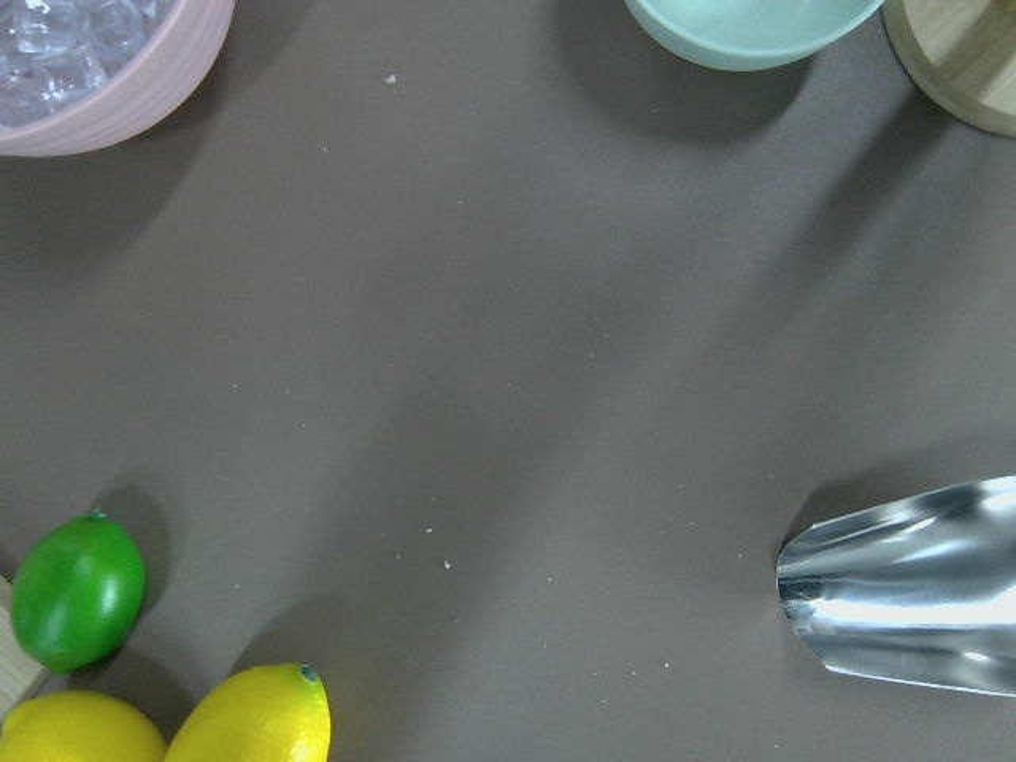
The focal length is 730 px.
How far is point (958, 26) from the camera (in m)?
0.354
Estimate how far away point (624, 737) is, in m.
0.364
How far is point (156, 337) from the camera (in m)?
0.379
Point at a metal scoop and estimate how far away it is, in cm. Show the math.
Pixel: (897, 591)
Opposite edges: (896, 502), (896, 680)
Span in the image = 680 - 502 = 178 px
Physical span: about 8.6 cm
Distance = focal length * physical span / span in the image = 730 * 8.6 / 178 = 35.3 cm
